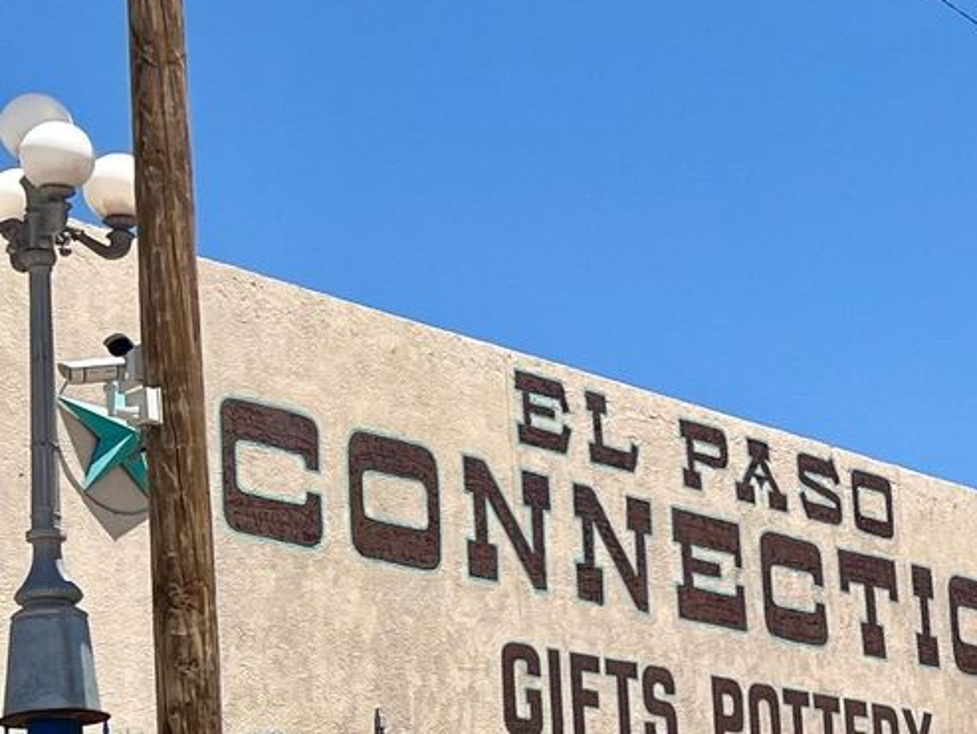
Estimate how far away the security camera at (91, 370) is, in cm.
861.3
